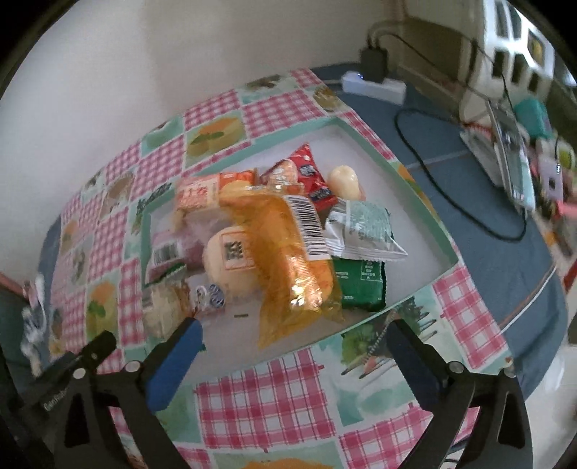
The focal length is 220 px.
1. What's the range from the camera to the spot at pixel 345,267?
approx. 16.8 centimetres
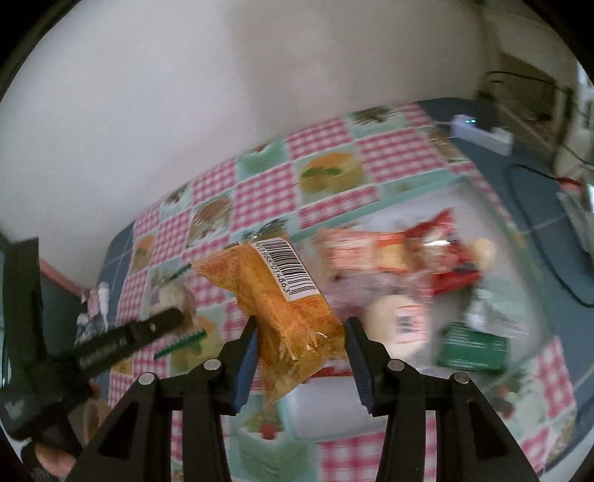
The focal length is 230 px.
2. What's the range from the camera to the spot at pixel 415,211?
approx. 25.9 centimetres
